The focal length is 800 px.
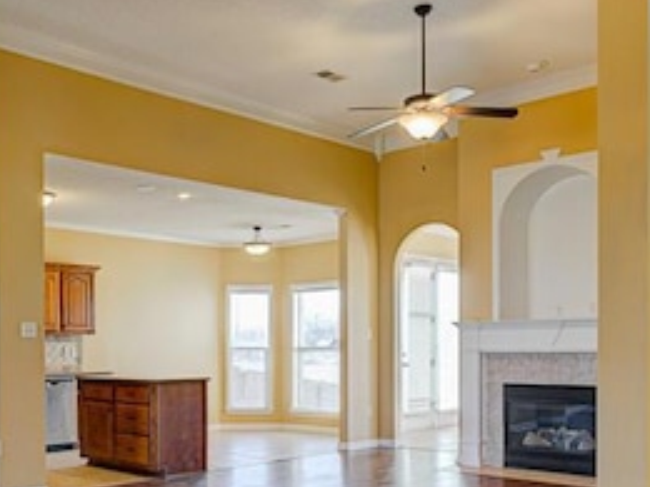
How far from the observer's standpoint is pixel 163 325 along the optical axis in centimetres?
1125

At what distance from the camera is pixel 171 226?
10390 mm

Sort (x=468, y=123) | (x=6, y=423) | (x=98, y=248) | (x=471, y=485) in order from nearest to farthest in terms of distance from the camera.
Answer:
(x=6, y=423)
(x=471, y=485)
(x=468, y=123)
(x=98, y=248)

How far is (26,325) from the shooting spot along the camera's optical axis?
5480 mm

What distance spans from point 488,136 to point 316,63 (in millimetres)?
2020

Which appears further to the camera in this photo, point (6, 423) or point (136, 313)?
point (136, 313)

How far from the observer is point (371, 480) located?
662cm

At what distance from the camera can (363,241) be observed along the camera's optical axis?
29.2ft

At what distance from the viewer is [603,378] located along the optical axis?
219 centimetres

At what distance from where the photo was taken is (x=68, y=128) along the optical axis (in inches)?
233

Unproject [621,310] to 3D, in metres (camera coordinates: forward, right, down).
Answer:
(2.16, 0.73, 0.18)

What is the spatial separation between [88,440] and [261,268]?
4.97m

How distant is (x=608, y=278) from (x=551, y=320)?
498 cm

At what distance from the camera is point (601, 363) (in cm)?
218

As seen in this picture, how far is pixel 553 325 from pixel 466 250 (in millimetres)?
1144

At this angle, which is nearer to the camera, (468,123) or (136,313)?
(468,123)

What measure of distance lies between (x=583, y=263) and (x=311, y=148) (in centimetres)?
274

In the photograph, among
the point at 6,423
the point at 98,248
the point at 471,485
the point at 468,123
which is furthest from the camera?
the point at 98,248

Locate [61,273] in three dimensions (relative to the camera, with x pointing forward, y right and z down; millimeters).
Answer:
(9503, -3231, 356)

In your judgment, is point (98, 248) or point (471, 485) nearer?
point (471, 485)

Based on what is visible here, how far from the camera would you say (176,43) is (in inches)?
235

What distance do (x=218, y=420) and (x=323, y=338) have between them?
199 cm

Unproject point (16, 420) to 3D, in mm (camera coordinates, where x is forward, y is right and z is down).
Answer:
(5337, -2188, 1248)
